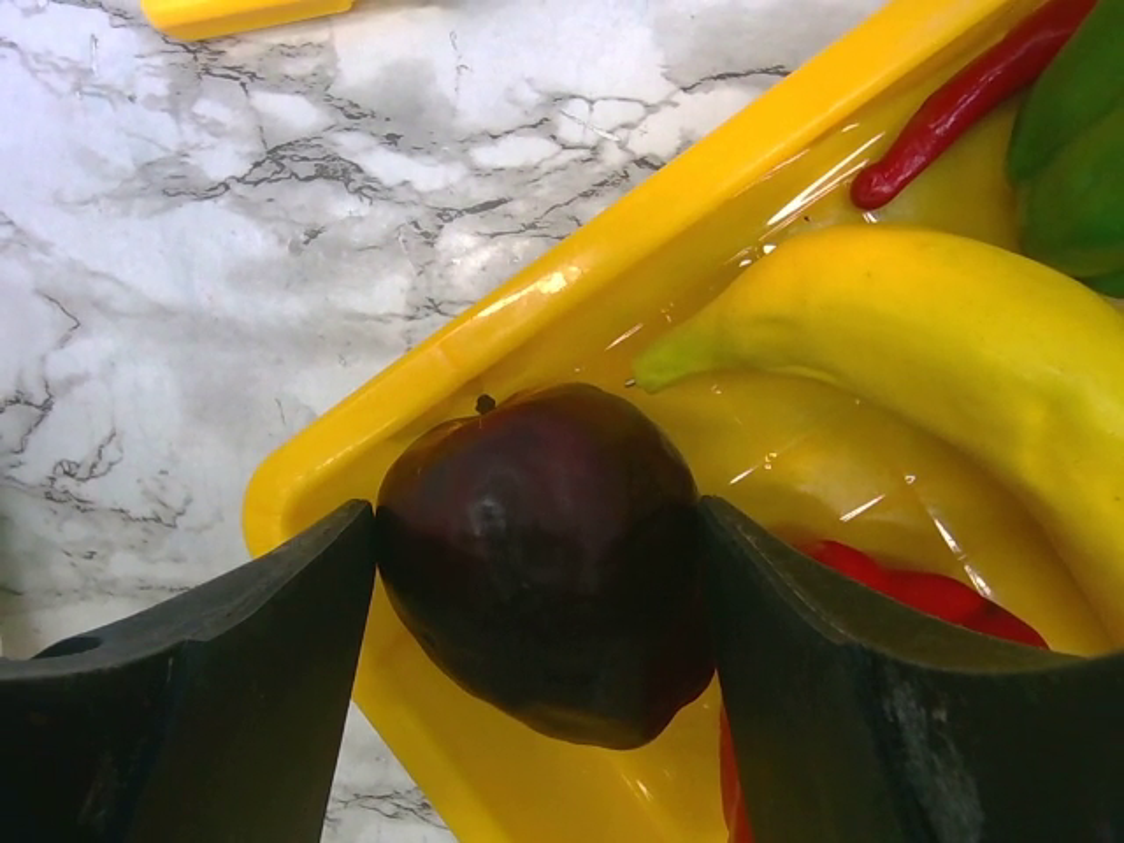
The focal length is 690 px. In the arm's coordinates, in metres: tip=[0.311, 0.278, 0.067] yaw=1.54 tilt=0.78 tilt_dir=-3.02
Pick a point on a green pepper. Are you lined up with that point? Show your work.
Green pepper: pixel (1066, 139)
Where the gripper would land, going straight down: (538, 516)
Gap right in the picture ≈ 0.105 m
Gap up in the picture ≈ 0.076 m
Picture right, in the arm's axes = (cos(yaw), sin(yaw)) = (cos(1.54), sin(1.54)) = (0.031, 1.000)
Picture up, in the arm's axes = (-sin(yaw), cos(yaw)) = (-1.000, 0.031)
Move = gap right · picture right + gap up · picture up = 0.105 · (0.031, 1.000) + 0.076 · (-1.000, 0.031) = (-0.073, 0.107) m
Target = tip + move = (0.311, 0.278) + (-0.073, 0.107) = (0.238, 0.385) m
Distance to move = √((-0.073)² + 0.107²) = 0.130 m
Lined up (within 0.02 m)? 0.130 ≥ 0.02, so no
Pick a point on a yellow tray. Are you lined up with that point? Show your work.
Yellow tray: pixel (575, 315)
Where the gripper would land, going straight down: (538, 516)
Gap right in the picture ≈ 0.009 m
Gap up in the picture ≈ 0.042 m
Picture right, in the arm's axes = (cos(yaw), sin(yaw)) = (cos(1.54), sin(1.54)) = (0.031, 1.000)
Picture up, in the arm's axes = (-sin(yaw), cos(yaw)) = (-1.000, 0.031)
Move = gap right · picture right + gap up · picture up = 0.009 · (0.031, 1.000) + 0.042 · (-1.000, 0.031) = (-0.042, 0.010) m
Target = tip + move = (0.311, 0.278) + (-0.042, 0.010) = (0.269, 0.288) m
Distance to move = √((-0.042)² + 0.010²) = 0.043 m
Lined up (within 0.02 m)? 0.043 ≥ 0.02, so no
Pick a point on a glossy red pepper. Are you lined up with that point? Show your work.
Glossy red pepper: pixel (938, 596)
Where the gripper would land, going straight down: (538, 516)
Gap right in the picture ≈ 0.091 m
Gap up in the picture ≈ -0.022 m
Picture right, in the arm's axes = (cos(yaw), sin(yaw)) = (cos(1.54), sin(1.54)) = (0.031, 1.000)
Picture up, in the arm's axes = (-sin(yaw), cos(yaw)) = (-1.000, 0.031)
Move = gap right · picture right + gap up · picture up = 0.091 · (0.031, 1.000) + (-0.022) · (-1.000, 0.031) = (0.025, 0.090) m
Target = tip + move = (0.311, 0.278) + (0.025, 0.090) = (0.336, 0.368) m
Distance to move = √(0.025² + 0.090²) = 0.093 m
Lined up (within 0.02 m)? 0.093 ≥ 0.02, so no
